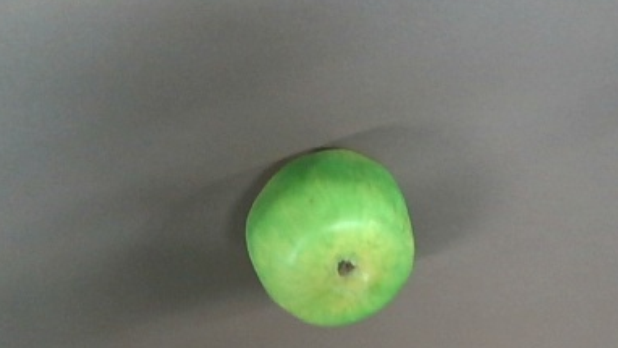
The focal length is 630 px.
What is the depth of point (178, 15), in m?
0.285
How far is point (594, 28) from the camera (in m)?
0.303
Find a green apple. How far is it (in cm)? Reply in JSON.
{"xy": [332, 238], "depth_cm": 27.0}
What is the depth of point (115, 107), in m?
0.299
